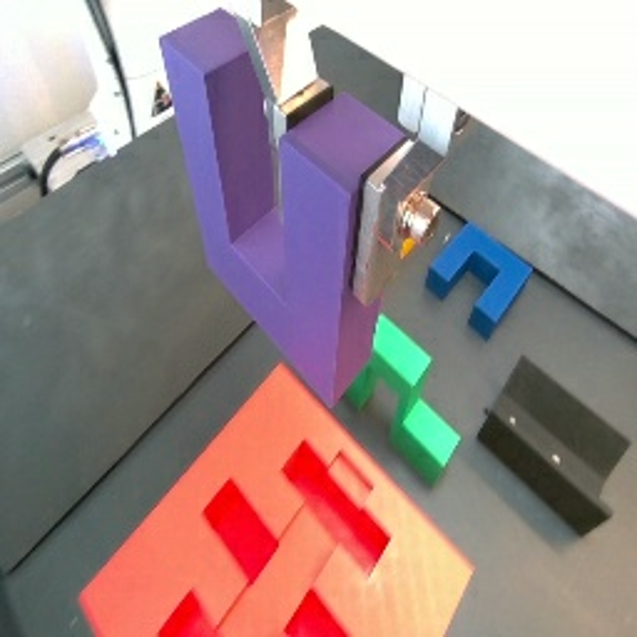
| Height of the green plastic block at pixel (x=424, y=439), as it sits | 5 cm |
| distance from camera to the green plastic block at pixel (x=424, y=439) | 39 cm |
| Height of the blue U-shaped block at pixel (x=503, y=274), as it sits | 3 cm |
